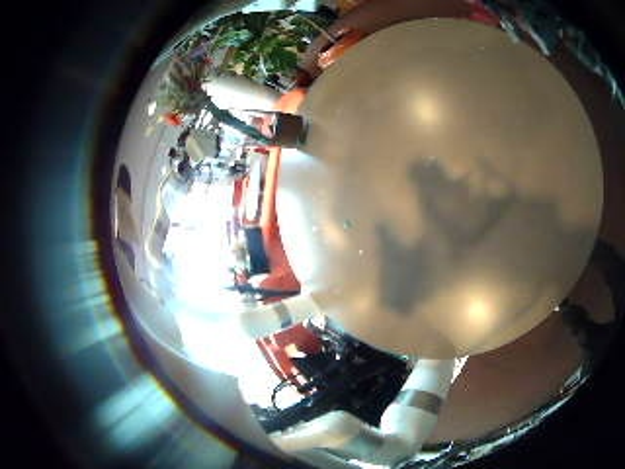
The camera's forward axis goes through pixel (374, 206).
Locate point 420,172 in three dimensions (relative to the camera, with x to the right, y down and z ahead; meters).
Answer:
(0.070, -0.052, 0.218)

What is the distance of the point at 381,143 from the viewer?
0.852 ft

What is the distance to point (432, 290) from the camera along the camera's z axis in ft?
0.640

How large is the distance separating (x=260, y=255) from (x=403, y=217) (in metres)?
1.124

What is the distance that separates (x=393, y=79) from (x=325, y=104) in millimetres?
234

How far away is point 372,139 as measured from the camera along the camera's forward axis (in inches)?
10.71

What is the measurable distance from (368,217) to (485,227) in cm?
18.9

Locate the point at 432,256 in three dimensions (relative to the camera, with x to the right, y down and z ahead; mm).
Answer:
(84, 74, 200)

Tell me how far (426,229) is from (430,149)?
0.403 ft

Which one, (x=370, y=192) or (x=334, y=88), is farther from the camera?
(x=334, y=88)

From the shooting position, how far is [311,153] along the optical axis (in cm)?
38.8

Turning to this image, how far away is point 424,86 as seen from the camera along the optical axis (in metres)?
0.214

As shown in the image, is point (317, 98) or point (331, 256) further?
point (317, 98)

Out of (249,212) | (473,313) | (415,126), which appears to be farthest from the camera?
(249,212)

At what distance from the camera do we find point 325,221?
0.334 meters

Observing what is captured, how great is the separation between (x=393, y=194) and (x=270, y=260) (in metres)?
1.125

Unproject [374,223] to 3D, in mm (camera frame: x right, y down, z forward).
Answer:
(-3, 31, 259)

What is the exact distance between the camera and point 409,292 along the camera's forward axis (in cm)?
21.5

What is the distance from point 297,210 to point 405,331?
41.0cm

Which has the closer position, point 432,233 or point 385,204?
point 432,233

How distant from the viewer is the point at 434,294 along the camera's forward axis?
0.632 ft

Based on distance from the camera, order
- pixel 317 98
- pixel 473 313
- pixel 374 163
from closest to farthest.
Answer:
pixel 473 313 → pixel 374 163 → pixel 317 98

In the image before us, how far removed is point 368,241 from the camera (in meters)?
0.265
